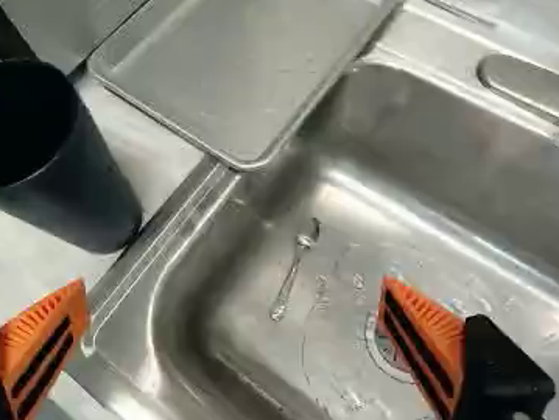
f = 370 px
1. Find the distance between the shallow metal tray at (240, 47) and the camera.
Roughly 41.7 centimeters
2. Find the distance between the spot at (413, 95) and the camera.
Roughly 44.4 centimeters
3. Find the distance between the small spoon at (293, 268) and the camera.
Roughly 54.5 centimeters
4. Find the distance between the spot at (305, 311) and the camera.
Roughly 53.1 centimeters
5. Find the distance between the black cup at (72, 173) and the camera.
Roughly 19.5 centimeters
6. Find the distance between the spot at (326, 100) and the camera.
Roughly 42.7 centimeters
